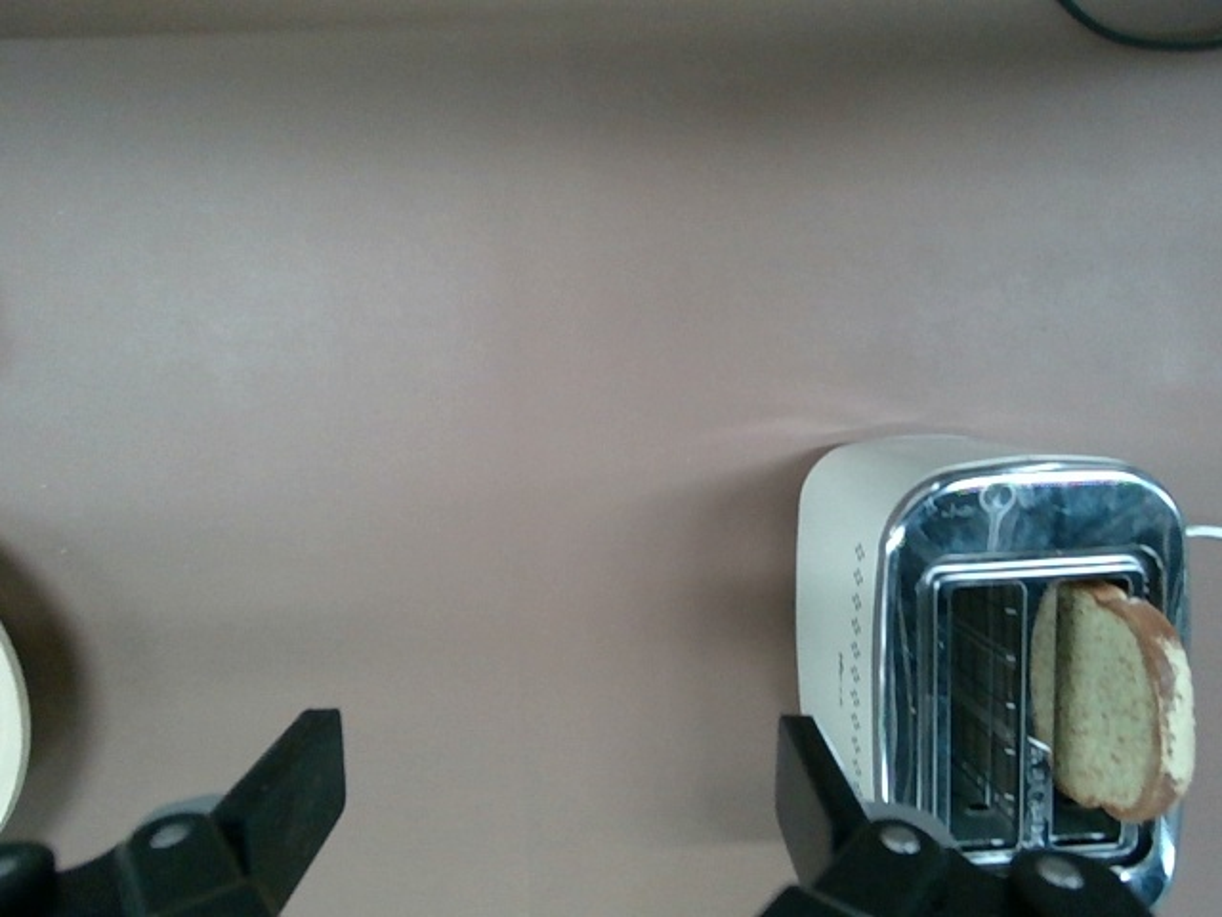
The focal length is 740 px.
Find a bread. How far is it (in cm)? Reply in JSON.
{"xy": [1117, 703], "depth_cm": 33.4}
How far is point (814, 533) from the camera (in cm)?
46.9
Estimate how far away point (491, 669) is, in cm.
53.8
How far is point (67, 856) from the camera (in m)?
0.55
